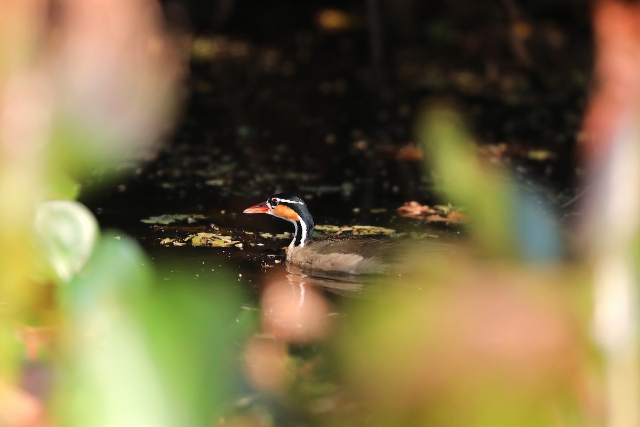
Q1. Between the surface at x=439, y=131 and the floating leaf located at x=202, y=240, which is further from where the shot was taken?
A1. The farther one is the floating leaf located at x=202, y=240.

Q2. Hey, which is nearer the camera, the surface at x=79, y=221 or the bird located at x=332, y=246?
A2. The surface at x=79, y=221 is nearer the lens.

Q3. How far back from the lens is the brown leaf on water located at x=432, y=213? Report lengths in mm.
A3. The depth is 2153 millimetres.

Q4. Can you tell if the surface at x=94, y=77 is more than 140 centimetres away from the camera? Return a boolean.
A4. false

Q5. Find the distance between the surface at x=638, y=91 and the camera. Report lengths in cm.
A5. It's 87.3 centimetres away.

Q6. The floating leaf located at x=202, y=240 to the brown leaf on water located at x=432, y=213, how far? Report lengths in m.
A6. Close to 0.375 metres.

